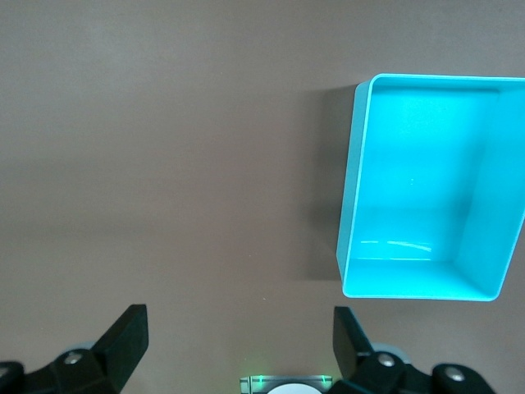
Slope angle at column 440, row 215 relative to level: 1°
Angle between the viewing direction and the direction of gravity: 19°
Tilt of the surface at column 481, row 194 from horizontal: 87°
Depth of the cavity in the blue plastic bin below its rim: 100 millimeters
